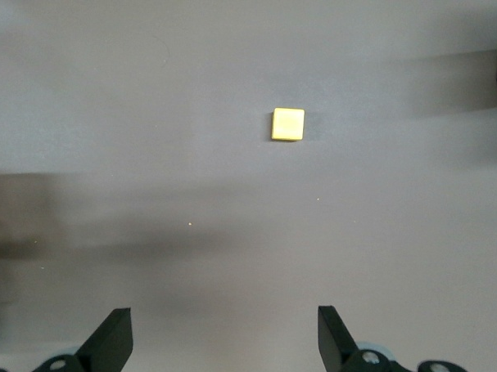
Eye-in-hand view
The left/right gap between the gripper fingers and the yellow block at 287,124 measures 85 millimeters right.
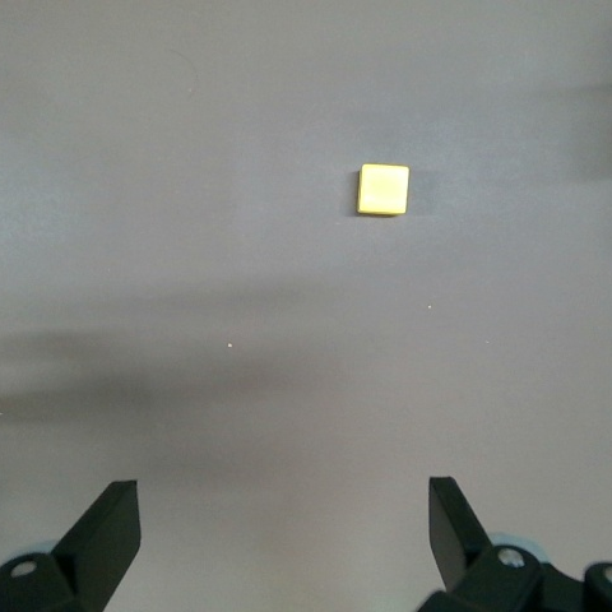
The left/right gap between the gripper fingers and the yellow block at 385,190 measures 88 millimeters right.
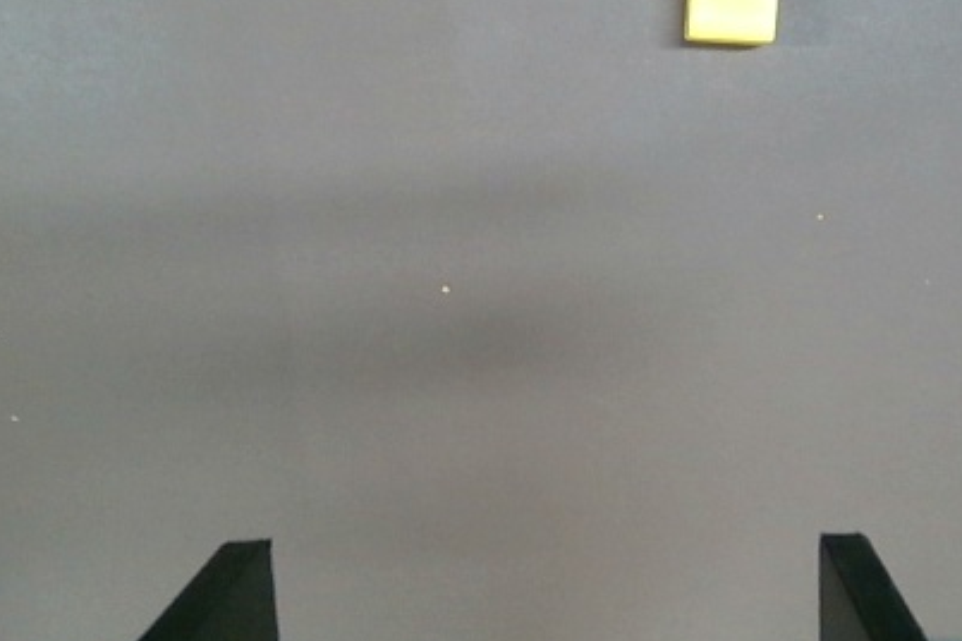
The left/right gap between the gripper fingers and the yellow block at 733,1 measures 86 millimeters right.
